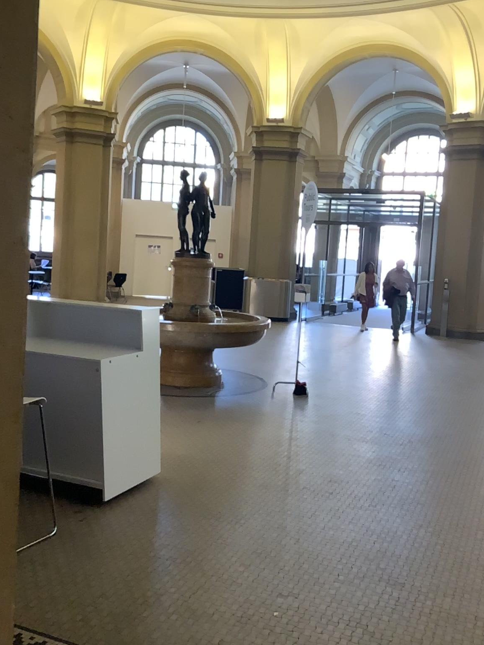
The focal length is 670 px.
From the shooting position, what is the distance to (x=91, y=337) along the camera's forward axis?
4.80 meters

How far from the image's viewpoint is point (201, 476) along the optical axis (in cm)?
471

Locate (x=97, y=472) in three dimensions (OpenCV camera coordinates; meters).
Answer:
(-0.88, 0.92, 4.20)

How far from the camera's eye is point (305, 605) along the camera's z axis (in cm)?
311

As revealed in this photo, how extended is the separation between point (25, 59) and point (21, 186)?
0.30m

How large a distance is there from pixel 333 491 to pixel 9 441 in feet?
10.5

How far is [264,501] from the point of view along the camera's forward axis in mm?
4312

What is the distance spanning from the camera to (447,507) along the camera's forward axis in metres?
4.39

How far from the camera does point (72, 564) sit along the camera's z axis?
133 inches

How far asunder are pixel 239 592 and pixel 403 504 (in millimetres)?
1604

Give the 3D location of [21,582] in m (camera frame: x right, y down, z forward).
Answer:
(-1.00, 1.19, 3.17)

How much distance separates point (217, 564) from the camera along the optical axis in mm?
3445

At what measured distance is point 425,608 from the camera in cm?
314

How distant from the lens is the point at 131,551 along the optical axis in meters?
3.55

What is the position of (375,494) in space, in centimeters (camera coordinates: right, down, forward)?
(88, 114, 452)
